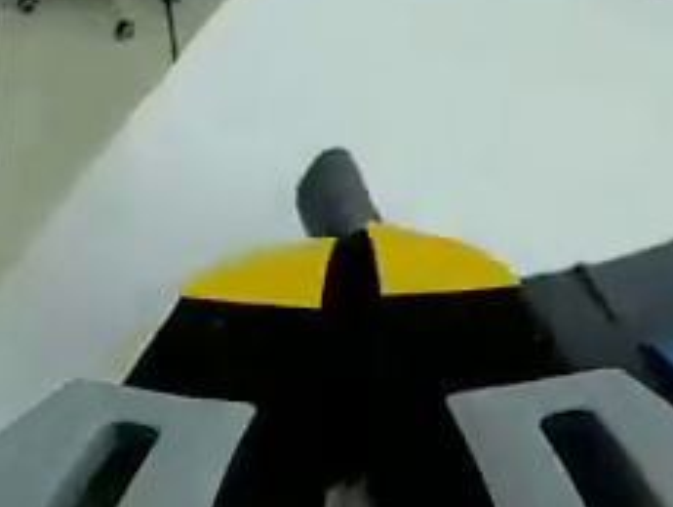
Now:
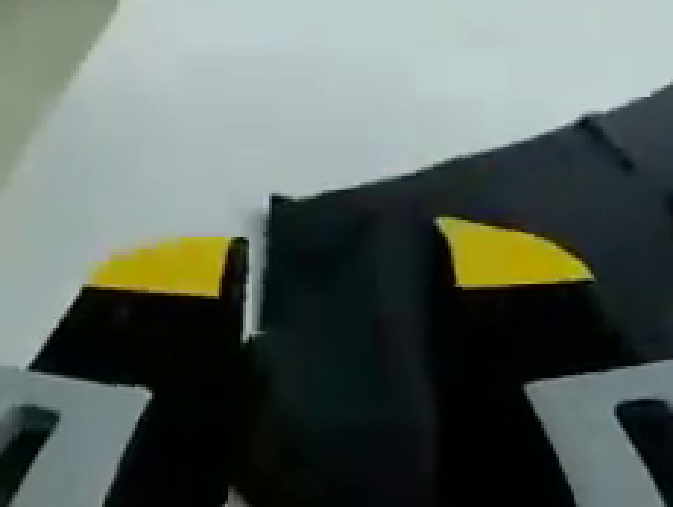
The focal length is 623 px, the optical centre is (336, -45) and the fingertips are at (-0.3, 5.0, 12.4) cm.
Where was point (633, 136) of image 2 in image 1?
[617, 288]
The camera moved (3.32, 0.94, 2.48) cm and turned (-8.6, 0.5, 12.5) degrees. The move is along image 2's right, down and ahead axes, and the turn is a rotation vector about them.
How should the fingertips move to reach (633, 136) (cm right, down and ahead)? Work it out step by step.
Same point in image 1: (617, 288)
Lens distortion: too large to triangulate
Depth by eye ≈ 27.4 cm
Right of the camera ≈ 14.7 cm
Down from the camera ≈ 8.9 cm
From the fingertips = (right, down, depth) − fingertips = (14.7, 8.9, 27.4) − (-0.3, 5.0, 12.4) = (15.0, 3.9, 15.0) cm
Between the fingers? no
